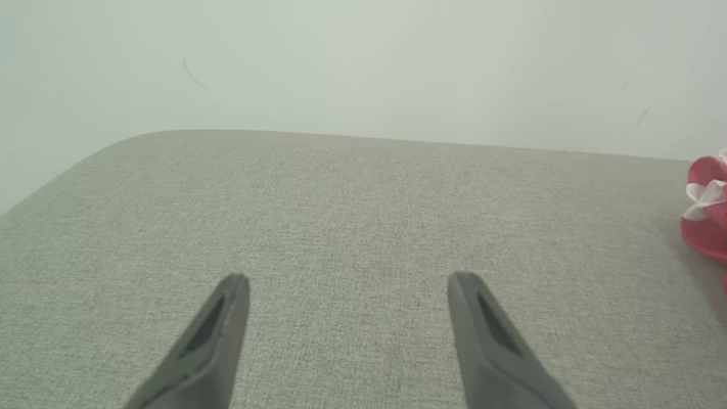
How far from the spot at (x=267, y=192) is the spot at (x=396, y=154)? (Unit: millimetres)
Around 136 millimeters.
Estimate how far from the lens the spot at (x=267, y=192) is. (Unit: millimetres)
Around 384 millimeters.
The spot at (x=178, y=135) and the spot at (x=4, y=232): distance? (Unit: millimetres)
Around 211 millimeters.
Compared to the spot at (x=4, y=232), how much farther from the lens is the spot at (x=396, y=154)? (Unit: millimetres)
Around 117 millimeters.
